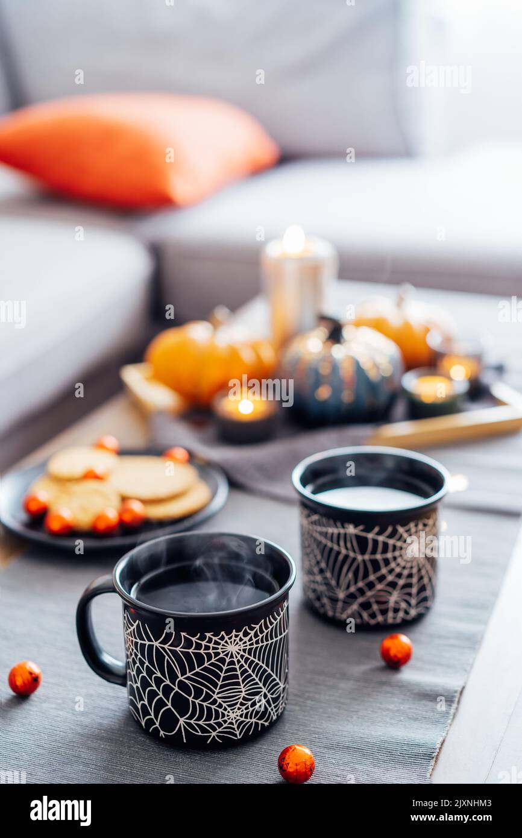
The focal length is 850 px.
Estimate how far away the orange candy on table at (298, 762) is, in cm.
51.9
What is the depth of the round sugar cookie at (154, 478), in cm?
87.3
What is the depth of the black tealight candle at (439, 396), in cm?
103.7
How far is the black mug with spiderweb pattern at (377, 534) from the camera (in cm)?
66.5
